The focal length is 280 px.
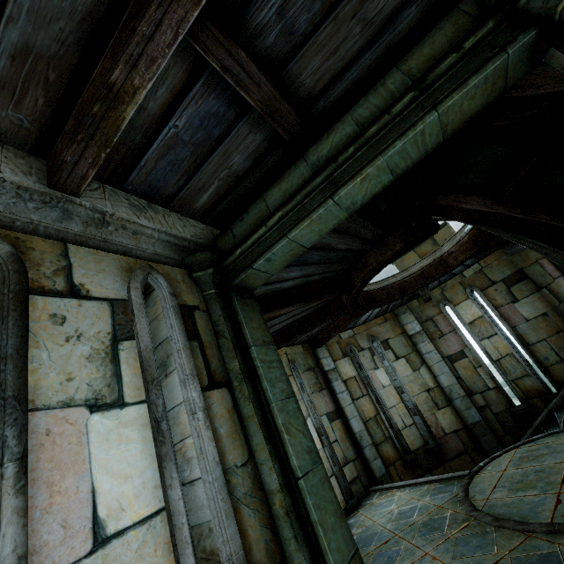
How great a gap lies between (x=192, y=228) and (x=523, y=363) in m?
9.84

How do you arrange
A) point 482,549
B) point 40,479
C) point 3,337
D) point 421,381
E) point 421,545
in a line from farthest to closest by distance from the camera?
point 421,381
point 421,545
point 482,549
point 3,337
point 40,479

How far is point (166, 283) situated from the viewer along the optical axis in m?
2.39

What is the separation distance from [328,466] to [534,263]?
8.21m

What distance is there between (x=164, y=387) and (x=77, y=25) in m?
2.25

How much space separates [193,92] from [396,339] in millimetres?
9609

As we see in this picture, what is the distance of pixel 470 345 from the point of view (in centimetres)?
894

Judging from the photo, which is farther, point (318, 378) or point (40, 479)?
point (318, 378)

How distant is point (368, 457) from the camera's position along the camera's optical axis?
7.62 metres

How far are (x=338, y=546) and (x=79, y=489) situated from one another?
1.84 meters

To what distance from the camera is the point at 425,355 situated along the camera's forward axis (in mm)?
9305

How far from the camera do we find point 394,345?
9.70 metres

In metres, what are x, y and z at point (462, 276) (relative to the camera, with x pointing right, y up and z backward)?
(5.94, 0.19, -9.29)

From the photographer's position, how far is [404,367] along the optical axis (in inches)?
368

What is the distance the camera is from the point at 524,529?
3492 millimetres

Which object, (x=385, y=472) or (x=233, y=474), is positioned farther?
(x=385, y=472)

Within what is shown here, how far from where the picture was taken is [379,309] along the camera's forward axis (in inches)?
359

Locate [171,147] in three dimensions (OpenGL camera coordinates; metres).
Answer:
(-0.89, 1.09, -2.28)

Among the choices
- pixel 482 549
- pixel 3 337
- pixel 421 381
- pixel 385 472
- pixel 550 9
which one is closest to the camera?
pixel 3 337

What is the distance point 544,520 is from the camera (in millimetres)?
3529

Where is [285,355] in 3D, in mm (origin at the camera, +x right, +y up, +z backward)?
(89, -2132, -8172)

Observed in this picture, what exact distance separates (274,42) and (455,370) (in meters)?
10.00

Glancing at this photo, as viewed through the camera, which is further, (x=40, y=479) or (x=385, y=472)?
(x=385, y=472)
